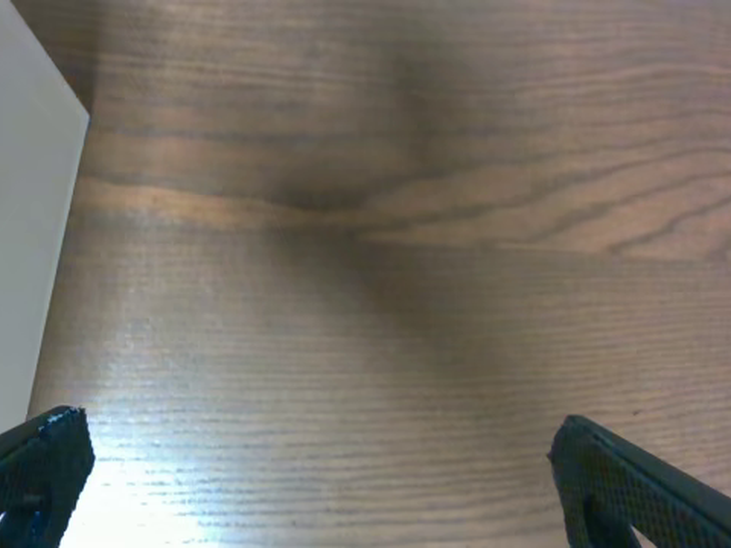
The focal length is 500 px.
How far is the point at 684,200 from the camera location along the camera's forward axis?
30.8 centimetres

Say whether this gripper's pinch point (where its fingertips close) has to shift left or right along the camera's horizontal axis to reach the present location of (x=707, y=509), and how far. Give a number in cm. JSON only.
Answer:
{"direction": "right", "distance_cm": 5.1}

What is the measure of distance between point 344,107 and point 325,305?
105 millimetres

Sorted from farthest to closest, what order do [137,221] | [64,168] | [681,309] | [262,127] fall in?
1. [681,309]
2. [262,127]
3. [137,221]
4. [64,168]

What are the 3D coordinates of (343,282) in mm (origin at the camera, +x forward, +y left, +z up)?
(249, 12, -4)

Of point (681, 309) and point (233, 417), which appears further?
point (681, 309)

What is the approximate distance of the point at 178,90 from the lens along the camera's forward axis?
239mm

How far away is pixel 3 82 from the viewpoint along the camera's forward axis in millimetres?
146

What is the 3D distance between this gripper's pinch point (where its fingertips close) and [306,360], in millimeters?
147

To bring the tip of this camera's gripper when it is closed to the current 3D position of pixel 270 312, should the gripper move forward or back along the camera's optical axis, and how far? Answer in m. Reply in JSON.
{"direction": "forward", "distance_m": 0.144}

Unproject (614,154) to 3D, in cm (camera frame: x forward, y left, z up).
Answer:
(30.0, -14.3, 6.9)

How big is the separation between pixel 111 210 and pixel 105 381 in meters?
0.080

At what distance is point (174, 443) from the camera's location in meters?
0.219

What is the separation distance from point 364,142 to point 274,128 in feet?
0.156

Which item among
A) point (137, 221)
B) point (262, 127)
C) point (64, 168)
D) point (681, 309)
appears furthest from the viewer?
point (681, 309)

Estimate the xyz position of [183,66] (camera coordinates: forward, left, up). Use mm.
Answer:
(241, 92, 106)

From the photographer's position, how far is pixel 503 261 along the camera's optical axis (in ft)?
0.897

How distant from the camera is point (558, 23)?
11.86 inches

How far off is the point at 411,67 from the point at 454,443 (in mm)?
200

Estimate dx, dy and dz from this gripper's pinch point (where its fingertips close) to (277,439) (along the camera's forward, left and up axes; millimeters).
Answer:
(137, 32, -44)

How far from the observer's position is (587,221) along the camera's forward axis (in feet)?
0.950

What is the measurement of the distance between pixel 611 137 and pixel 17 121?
0.982 ft

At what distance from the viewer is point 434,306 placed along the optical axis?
260 millimetres

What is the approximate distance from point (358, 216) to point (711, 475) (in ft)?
0.789

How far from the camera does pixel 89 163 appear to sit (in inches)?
8.82

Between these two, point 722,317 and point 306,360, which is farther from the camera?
point 722,317

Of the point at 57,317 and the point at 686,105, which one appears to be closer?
the point at 57,317
